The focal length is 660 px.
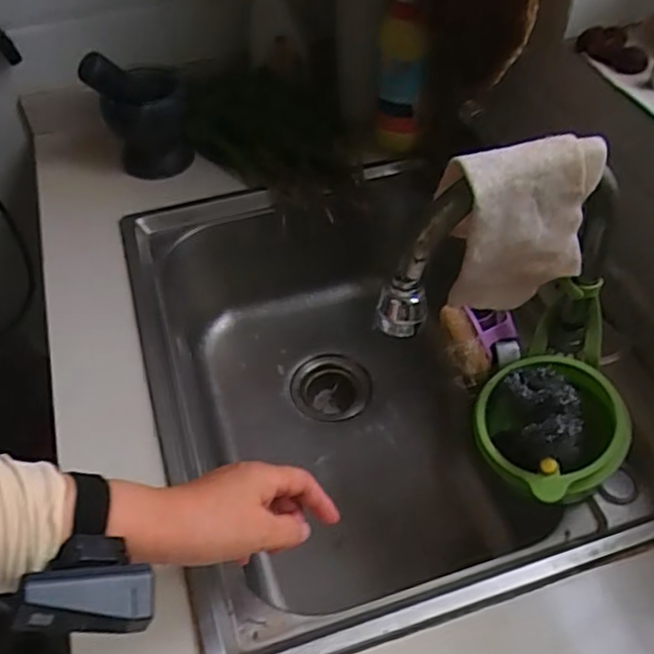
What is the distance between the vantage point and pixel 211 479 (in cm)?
45.2

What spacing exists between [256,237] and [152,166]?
0.176m

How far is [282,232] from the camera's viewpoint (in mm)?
907

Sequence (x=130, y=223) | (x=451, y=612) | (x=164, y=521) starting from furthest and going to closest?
(x=130, y=223)
(x=451, y=612)
(x=164, y=521)

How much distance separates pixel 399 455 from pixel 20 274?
2.348 ft

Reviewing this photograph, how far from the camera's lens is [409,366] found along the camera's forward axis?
90.9 centimetres

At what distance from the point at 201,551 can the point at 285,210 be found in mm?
561

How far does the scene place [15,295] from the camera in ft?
3.760

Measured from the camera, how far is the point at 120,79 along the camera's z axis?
80.1 centimetres

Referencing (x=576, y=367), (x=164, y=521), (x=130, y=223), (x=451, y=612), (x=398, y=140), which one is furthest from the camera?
(x=398, y=140)

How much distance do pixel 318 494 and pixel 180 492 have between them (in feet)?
0.390

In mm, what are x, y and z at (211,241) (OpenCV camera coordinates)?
(-156, -115, 892)

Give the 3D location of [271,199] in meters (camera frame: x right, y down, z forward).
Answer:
(-0.074, -0.171, 0.886)

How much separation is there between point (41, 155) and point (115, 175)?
0.317 ft

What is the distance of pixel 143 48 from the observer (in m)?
1.030

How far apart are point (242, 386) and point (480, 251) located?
1.678 feet

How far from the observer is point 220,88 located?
0.877m

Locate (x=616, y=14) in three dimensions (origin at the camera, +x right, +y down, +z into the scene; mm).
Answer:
(315, -340, 720)

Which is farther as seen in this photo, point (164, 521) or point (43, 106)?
point (43, 106)

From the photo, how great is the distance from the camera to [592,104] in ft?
2.582

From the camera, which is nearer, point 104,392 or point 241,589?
point 241,589

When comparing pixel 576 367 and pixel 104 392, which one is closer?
pixel 576 367

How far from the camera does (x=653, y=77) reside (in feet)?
2.136
